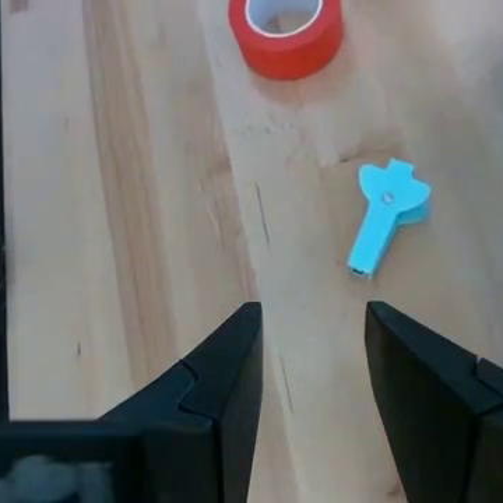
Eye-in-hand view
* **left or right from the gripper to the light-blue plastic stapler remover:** right
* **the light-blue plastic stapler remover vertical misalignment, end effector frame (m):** up 0.008
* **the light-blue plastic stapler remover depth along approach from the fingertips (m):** 0.102
